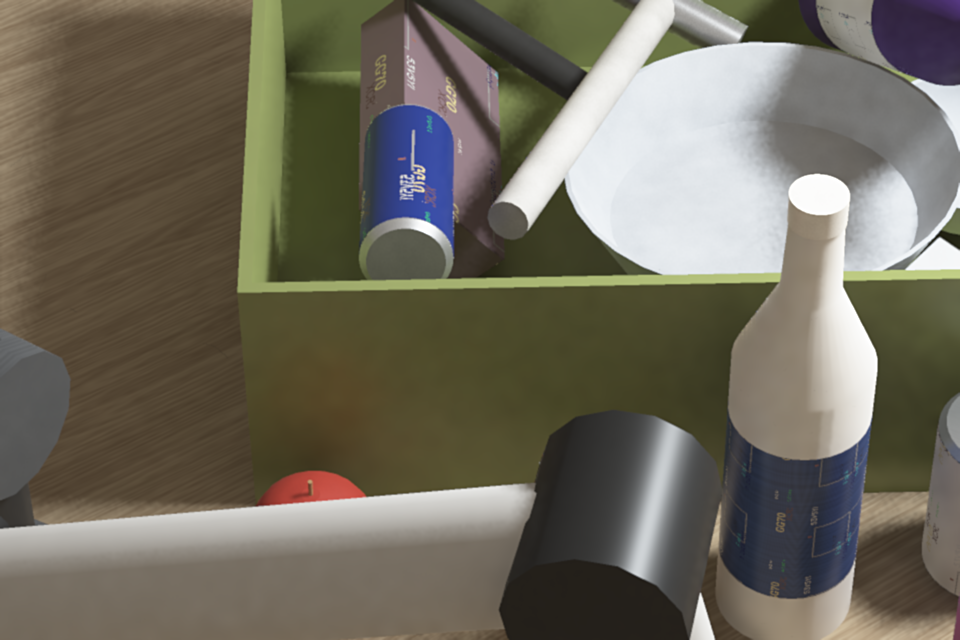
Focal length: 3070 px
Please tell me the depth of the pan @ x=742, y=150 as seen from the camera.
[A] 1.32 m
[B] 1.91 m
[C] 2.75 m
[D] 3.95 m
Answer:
[B] 1.91 m
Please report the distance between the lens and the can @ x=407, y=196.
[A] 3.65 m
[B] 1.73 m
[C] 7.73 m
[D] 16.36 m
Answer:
[B] 1.73 m
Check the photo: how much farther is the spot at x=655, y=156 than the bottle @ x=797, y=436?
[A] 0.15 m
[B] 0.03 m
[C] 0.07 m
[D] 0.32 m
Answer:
[D] 0.32 m
